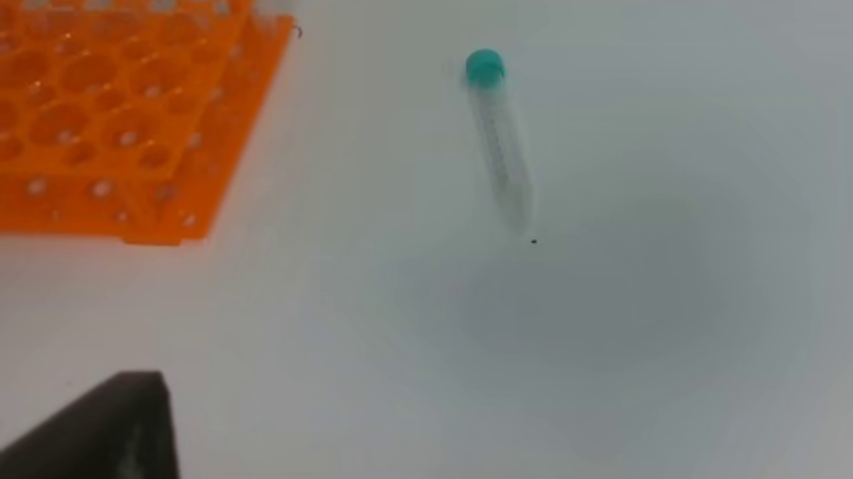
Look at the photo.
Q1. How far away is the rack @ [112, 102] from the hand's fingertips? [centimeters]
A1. 44.2 centimetres

